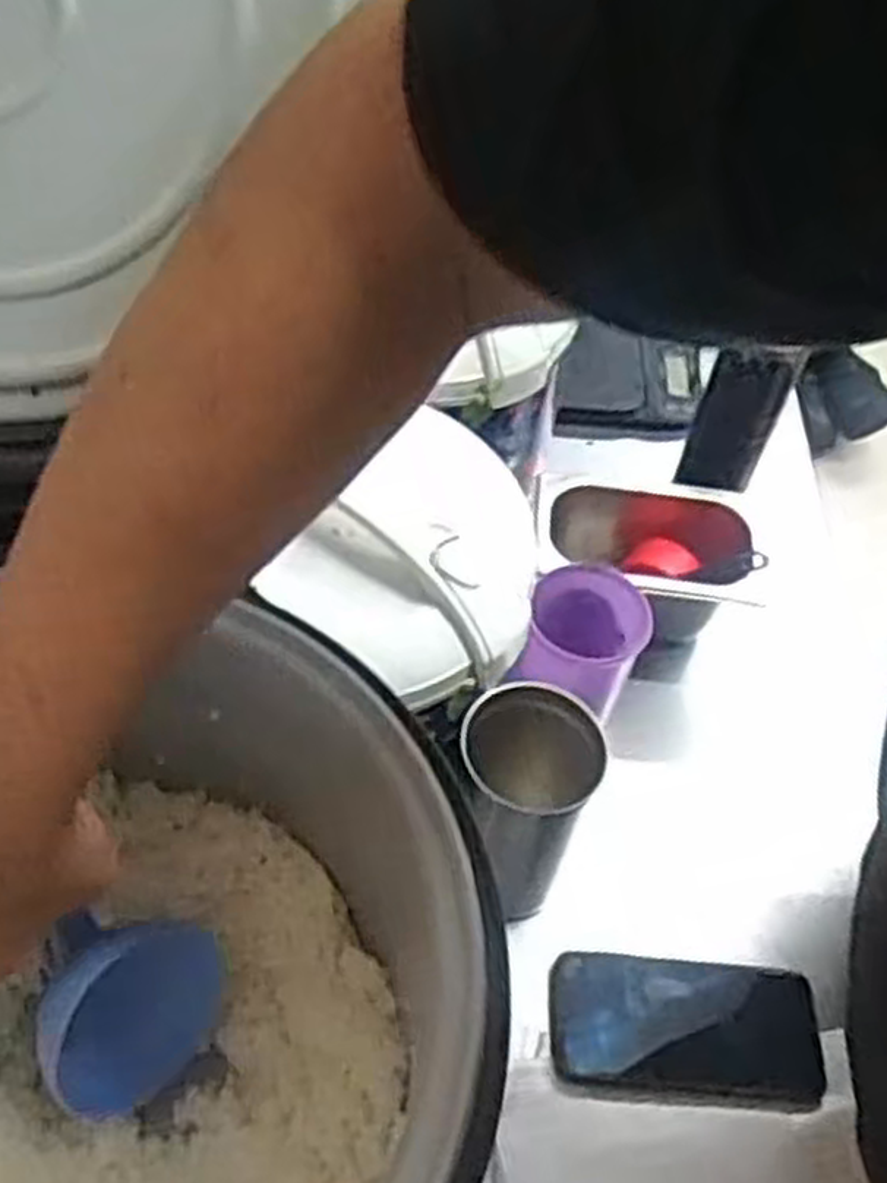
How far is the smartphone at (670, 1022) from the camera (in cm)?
69.9
